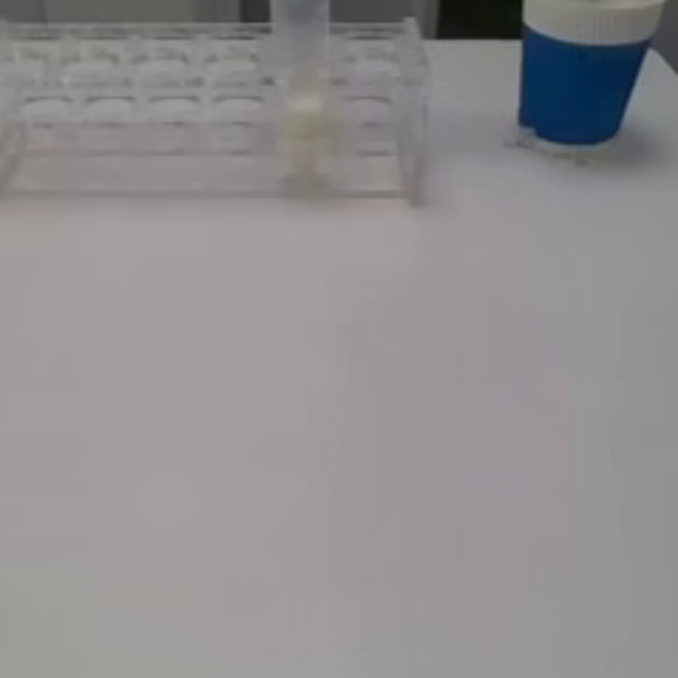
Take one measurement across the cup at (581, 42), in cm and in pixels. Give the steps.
Actual size: about 6.6 cm
Edge pixels: (525, 22), (639, 64)
Size in the image = sqrt((639 - 525)^2 + (64 - 22)^2) = 121 px
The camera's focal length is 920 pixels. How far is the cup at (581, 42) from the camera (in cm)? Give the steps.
Depth = focal length * actual size / size in the image = 920 * 6.6 / 121 = 50.2 cm
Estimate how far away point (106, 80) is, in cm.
50.4
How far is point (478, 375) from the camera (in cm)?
38.3
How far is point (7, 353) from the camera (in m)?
0.399
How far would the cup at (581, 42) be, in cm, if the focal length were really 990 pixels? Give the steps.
Depth = focal length * actual size / size in the image = 990 * 6.6 / 121 = 54.0 cm
